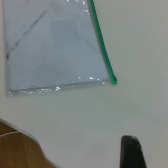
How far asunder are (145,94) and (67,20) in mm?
273

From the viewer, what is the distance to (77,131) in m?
0.485

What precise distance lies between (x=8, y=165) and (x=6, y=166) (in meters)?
0.010

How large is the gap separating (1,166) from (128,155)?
1.250 meters

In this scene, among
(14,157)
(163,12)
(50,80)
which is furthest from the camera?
(14,157)

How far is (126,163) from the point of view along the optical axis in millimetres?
98

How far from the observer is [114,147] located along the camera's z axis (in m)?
0.475

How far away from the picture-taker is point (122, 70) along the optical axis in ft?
1.874

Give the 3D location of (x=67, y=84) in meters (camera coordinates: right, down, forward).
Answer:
(-0.036, 0.002, 0.537)

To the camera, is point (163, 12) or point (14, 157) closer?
point (163, 12)

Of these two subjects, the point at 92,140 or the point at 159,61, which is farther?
the point at 159,61

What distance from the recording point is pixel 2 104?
502mm

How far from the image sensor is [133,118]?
0.510 m

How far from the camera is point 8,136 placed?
4.272 feet

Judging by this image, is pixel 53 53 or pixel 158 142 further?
pixel 53 53

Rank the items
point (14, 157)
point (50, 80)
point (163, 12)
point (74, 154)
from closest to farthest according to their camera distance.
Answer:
point (74, 154) → point (50, 80) → point (163, 12) → point (14, 157)

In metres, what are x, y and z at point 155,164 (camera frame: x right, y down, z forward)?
(0.133, 0.149, 0.465)

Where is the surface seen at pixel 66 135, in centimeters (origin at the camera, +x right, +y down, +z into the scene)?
(-3.4, 9.9, 47.8)

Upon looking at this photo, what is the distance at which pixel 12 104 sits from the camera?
1.650 ft

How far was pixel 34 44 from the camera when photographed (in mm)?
588

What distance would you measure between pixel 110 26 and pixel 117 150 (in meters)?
0.321

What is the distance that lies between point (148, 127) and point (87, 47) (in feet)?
0.768

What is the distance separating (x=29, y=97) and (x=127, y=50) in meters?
0.261
